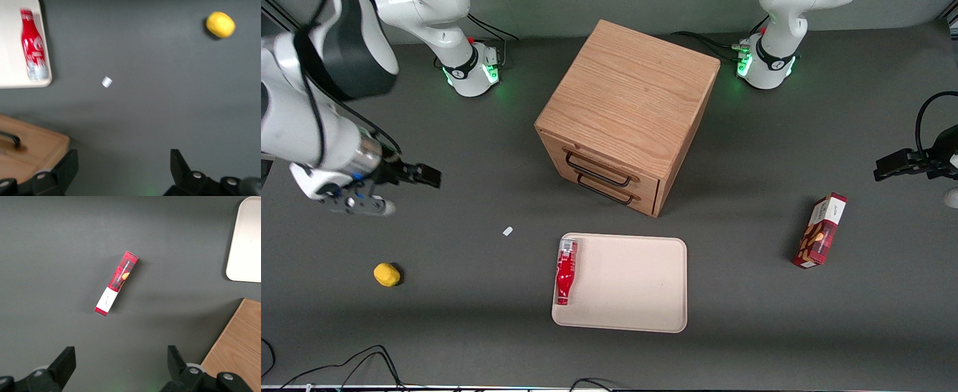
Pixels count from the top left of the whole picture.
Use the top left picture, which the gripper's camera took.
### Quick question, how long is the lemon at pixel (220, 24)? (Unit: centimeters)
8.8 cm

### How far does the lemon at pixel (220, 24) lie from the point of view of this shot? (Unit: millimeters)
434 mm

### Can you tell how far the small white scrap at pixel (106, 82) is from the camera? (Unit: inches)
20.1 in

